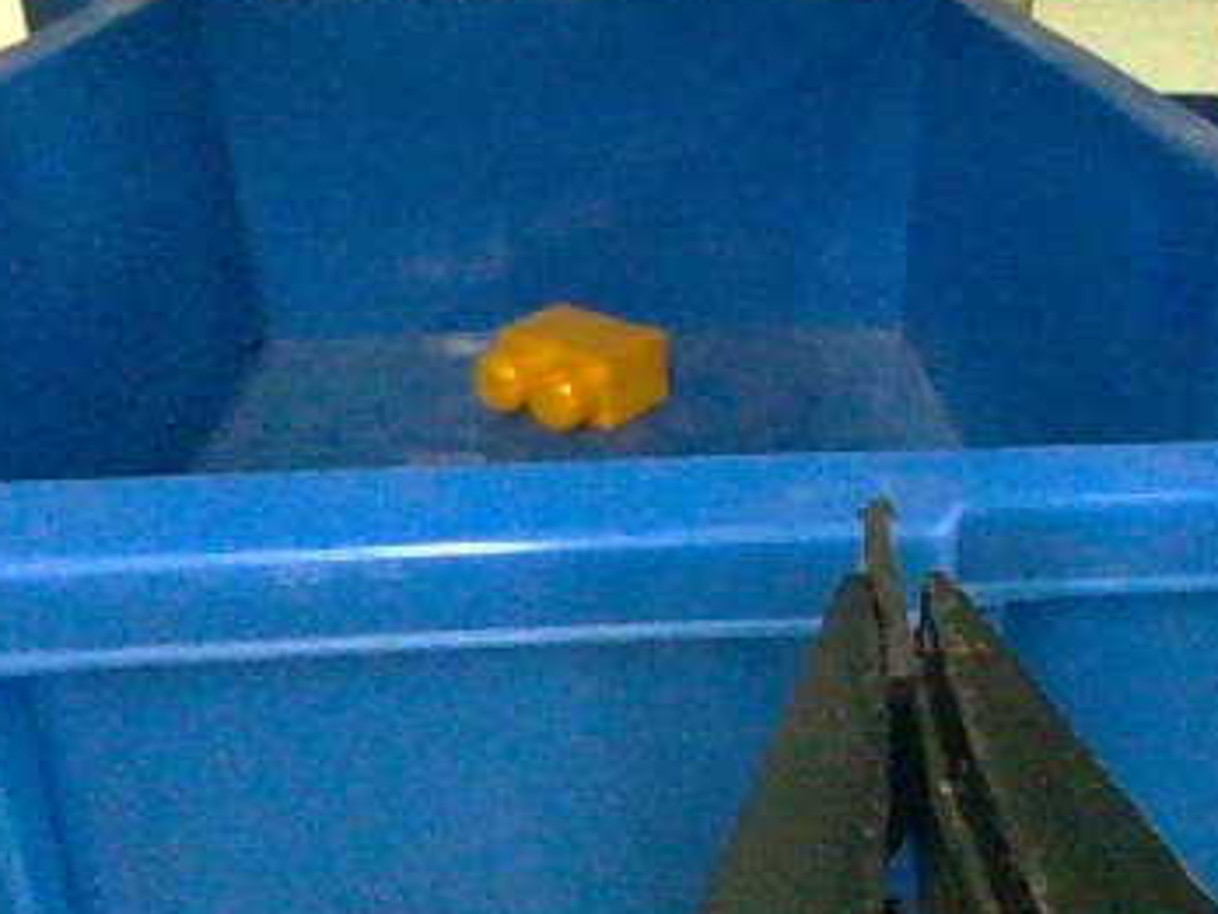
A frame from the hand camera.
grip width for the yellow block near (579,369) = 7.8 cm
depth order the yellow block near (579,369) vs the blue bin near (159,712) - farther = the yellow block
